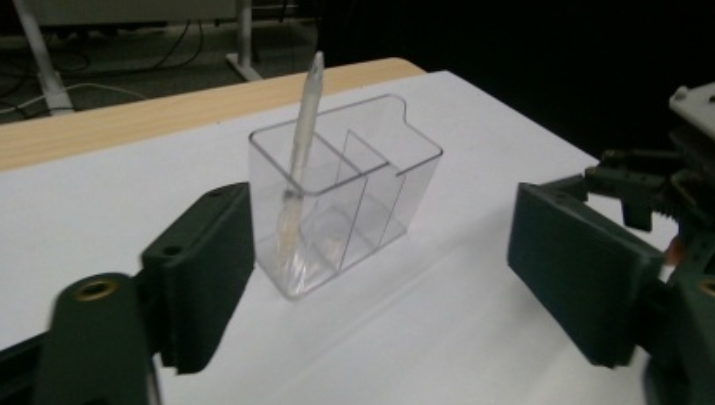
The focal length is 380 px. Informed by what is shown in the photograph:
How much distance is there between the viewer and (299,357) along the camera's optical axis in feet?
0.76

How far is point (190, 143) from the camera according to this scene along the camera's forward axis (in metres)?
0.35

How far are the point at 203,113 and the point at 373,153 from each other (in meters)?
0.25

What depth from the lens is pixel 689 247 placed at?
8.10 inches

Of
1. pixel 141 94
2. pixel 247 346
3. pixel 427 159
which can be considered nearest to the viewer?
pixel 247 346

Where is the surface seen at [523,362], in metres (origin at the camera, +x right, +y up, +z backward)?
(0.116, -0.112, -0.261)

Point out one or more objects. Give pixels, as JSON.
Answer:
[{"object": "clear plastic holder", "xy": [354, 195]}, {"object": "pale pen", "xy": [302, 126]}]

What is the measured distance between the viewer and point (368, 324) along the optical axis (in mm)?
258

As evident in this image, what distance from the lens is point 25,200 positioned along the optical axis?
272 millimetres

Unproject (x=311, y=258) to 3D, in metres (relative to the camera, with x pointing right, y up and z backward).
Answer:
(-0.029, -0.035, -0.239)

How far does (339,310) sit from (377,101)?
0.15m

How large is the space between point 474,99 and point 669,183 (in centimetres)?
33.9

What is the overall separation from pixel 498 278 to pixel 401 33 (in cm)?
107.7

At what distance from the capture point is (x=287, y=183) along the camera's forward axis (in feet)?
0.65

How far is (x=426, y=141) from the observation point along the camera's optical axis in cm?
27.7

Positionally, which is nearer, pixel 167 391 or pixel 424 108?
pixel 167 391

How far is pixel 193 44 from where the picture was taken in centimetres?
184.4

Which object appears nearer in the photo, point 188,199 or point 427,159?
point 427,159
